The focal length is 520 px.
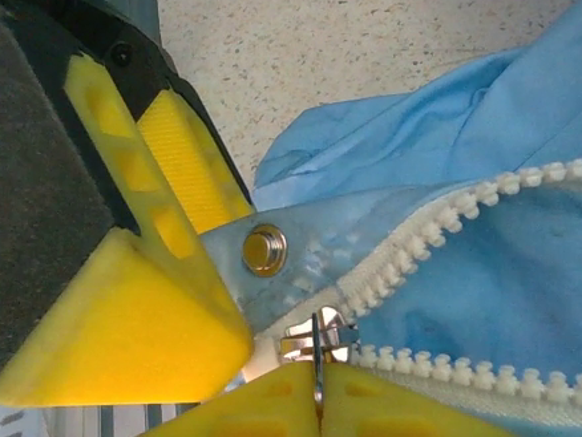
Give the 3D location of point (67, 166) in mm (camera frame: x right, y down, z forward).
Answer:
(-30, -7, 72)

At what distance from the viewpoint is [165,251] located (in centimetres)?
8.1

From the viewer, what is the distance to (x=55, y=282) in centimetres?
7.4

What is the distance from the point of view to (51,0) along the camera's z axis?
0.104 meters

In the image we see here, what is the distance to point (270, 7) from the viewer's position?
1.157 feet

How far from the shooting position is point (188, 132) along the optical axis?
12.4cm

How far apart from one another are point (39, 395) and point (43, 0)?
2.89 inches

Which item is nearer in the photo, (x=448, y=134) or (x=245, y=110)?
(x=448, y=134)

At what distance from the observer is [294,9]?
0.340 m

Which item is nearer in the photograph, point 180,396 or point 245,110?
point 180,396

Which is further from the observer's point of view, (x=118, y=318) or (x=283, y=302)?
(x=283, y=302)

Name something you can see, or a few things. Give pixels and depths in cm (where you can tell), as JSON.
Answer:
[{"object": "zipper", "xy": [509, 185]}, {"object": "round metal snap", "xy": [263, 250], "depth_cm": 11.0}]

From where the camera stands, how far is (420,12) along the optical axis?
0.955ft

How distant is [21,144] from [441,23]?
0.855 feet

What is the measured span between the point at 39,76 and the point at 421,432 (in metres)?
0.072

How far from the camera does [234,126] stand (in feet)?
1.053

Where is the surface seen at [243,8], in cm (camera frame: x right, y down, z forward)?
(-3.3, -14.9, 36.5)
